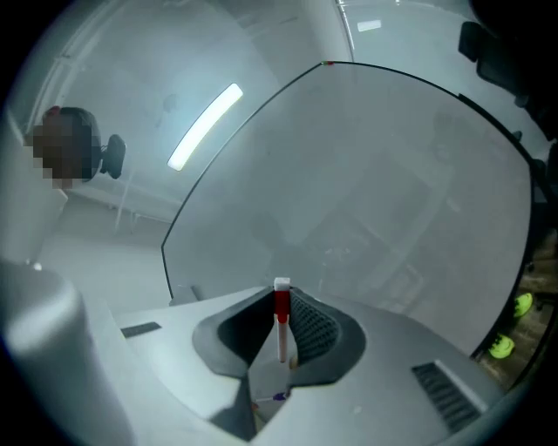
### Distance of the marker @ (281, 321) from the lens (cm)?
10.0 centimeters.

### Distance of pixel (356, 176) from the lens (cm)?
21.5 centimeters.

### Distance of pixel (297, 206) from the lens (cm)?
25.3 centimeters.

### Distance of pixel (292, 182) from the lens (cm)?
27.1 centimeters.

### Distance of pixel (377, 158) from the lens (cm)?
20.3 centimeters.

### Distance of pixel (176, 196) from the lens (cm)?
195.3 centimeters.

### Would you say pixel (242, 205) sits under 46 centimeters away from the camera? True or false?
True.

